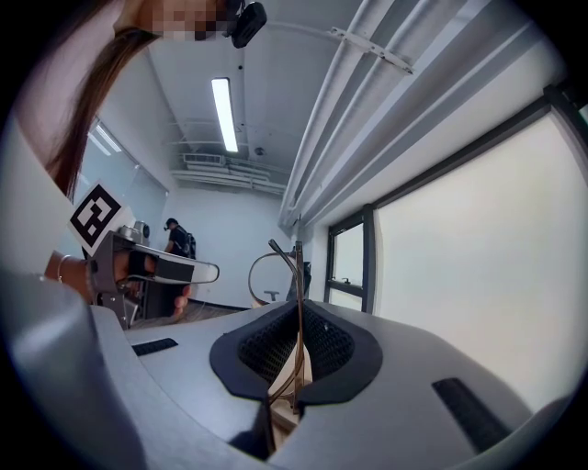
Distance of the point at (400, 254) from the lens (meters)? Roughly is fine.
0.96m

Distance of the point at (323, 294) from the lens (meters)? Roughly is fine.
1.98m

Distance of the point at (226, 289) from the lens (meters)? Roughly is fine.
2.56m

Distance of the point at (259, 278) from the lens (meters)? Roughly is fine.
2.75m

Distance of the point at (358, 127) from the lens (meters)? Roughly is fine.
0.72m

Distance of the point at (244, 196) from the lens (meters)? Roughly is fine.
3.07m

